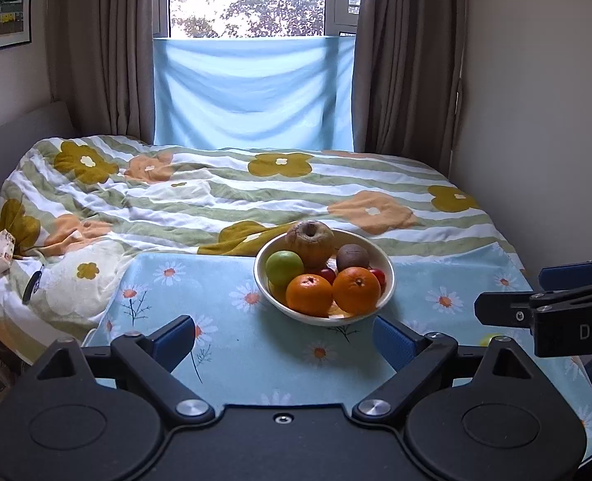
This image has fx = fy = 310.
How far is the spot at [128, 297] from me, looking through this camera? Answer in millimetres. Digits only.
402
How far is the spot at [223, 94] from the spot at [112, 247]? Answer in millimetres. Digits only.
1105
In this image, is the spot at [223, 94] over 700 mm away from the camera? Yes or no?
yes
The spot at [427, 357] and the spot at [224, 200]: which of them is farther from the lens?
spot at [224, 200]
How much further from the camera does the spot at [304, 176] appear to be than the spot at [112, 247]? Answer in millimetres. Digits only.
380
